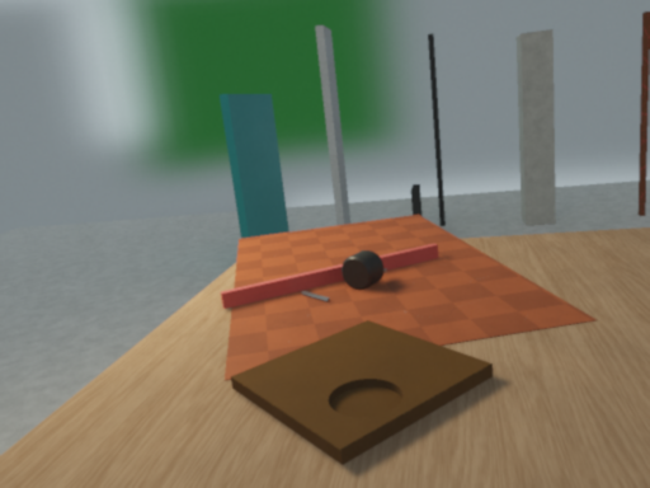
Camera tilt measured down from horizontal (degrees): 14
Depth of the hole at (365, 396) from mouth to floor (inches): 0.3
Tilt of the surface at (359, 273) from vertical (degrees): 0
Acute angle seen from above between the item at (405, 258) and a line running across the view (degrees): 23
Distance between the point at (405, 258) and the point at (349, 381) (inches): 13.2
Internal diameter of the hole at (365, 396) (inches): 2.1
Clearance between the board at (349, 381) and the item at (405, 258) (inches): 6.4
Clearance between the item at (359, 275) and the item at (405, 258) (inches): 0.4
